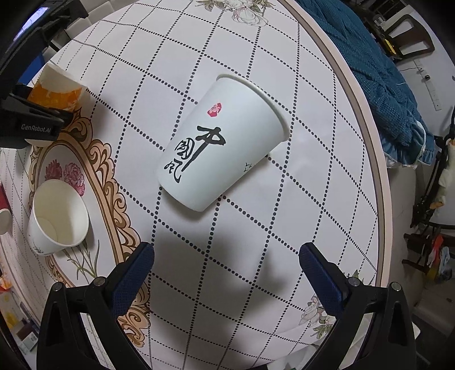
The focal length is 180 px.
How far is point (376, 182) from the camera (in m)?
0.188
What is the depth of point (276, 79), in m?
0.168
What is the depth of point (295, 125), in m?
0.174
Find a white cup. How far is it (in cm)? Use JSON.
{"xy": [234, 125], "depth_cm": 10.3}
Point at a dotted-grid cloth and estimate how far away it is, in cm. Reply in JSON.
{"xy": [233, 301], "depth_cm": 18.1}
